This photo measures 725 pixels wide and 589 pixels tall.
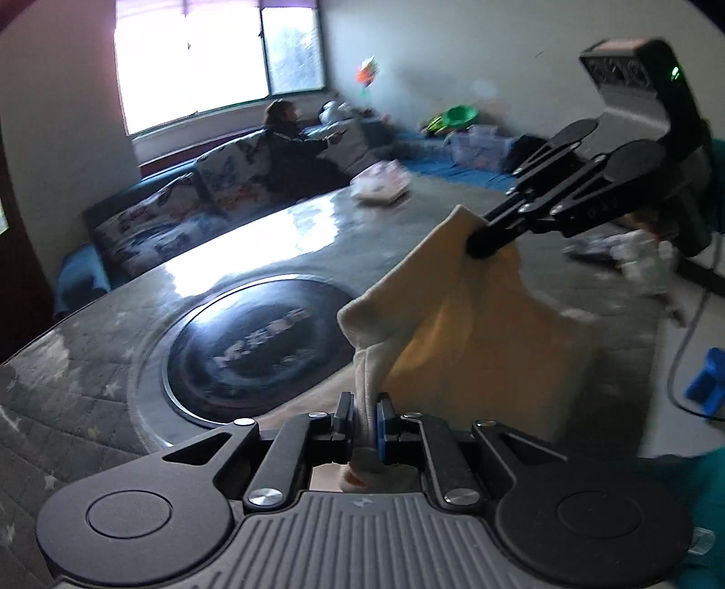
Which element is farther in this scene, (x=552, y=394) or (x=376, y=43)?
(x=376, y=43)

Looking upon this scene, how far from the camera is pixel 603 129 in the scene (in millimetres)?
164

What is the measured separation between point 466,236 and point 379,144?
2570mm

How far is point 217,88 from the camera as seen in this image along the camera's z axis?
2.123 m

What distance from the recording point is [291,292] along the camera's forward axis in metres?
0.399

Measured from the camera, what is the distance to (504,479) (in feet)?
0.218

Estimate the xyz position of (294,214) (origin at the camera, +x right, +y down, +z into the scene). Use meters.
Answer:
(-0.137, -0.204, 0.629)

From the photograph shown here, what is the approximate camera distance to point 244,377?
294 millimetres

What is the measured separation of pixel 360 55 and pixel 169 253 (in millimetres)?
2478

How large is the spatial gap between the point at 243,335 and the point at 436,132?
245.3 cm

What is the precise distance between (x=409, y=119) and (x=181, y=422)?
2.861 meters

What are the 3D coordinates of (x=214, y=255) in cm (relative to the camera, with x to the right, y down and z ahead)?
(-25.2, -10.7, 51.9)

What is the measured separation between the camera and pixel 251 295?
0.405m

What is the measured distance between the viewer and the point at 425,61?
6.691ft

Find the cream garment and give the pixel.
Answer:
(480, 326)

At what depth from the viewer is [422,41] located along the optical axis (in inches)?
76.20

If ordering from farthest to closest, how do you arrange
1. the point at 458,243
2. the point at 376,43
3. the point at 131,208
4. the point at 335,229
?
the point at 376,43 > the point at 131,208 > the point at 335,229 > the point at 458,243

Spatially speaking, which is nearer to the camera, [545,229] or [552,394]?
[545,229]
